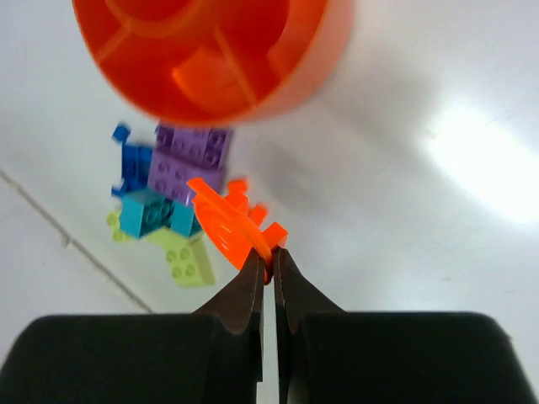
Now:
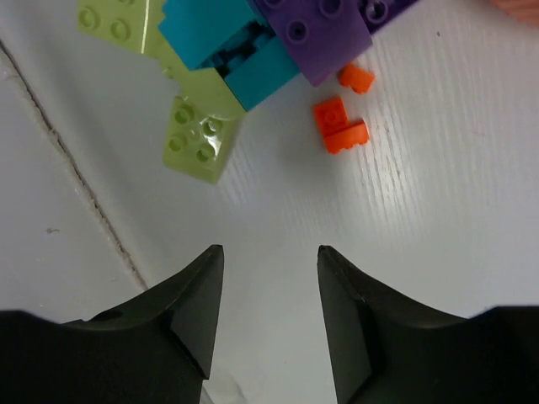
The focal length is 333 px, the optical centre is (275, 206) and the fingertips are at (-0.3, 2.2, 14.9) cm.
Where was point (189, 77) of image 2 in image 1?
[158, 238]
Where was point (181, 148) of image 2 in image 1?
[180, 274]
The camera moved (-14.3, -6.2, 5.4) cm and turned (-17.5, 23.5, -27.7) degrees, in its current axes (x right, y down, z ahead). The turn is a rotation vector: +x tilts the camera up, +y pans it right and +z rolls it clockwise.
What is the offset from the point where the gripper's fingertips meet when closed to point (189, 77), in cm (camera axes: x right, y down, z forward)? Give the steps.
Match in image 1: (158, 238)
Lens distortion: small
With the camera's turn undone = (158, 238) rotated by (17.5, -23.5, 27.7) degrees = (-14, 11)
Shift in x = -14 − 189 = -203 px
Pixels from centre = -14 − 275 = -289 px
Depth = (focal length × move right − pixels from centre × move ahead) ÷ shift = (333 × (-14.3) − (-289) × 5.4) ÷ (-203) = (-4761.9 − (-1560.6)) ÷ (-203) = -3201.3 ÷ (-203) = 15.8 cm
Right of the camera = (x − centre x) × depth ÷ focal length = (189 − 275) × 15.8 ÷ 333 = -4.1 cm
Down from the camera = (y − centre y) × depth ÷ focal length = (77 − 206) × 15.8 ÷ 333 = -6.1 cm
Offset = (right, down, depth) − fingertips = (-4.1, -6.1, 15.8) − (-0.3, 2.2, 14.9) = (-3.8, -8.3, 0.9) cm
Is that point where the fingertips would close? no
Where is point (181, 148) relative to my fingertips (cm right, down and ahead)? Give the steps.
Match in image 1: (180, 274)
Lens distortion: small
With the camera's turn undone = (180, 274) rotated by (17.5, -23.5, 27.7) degrees = (4, 73)
Shift in x = 4 − 181 = -177 px
Pixels from centre = 4 − 275 = -271 px
Depth = (focal length × move right − pixels from centre × move ahead) ÷ shift = (333 × (-14.3) − (-271) × 5.4) ÷ (-177) = (-4761.9 − (-1463.4)) ÷ (-177) = -3298.5 ÷ (-177) = 18.6 cm
Right of the camera = (x − centre x) × depth ÷ focal length = (181 − 275) × 18.6 ÷ 333 = -5.3 cm
Down from the camera = (y − centre y) × depth ÷ focal length = (148 − 206) × 18.6 ÷ 333 = -3.2 cm
Offset = (right, down, depth) − fingertips = (-5.3, -3.2, 18.6) − (-0.3, 2.2, 14.9) = (-5.0, -5.4, 3.7) cm
Is that point where the fingertips would close? no
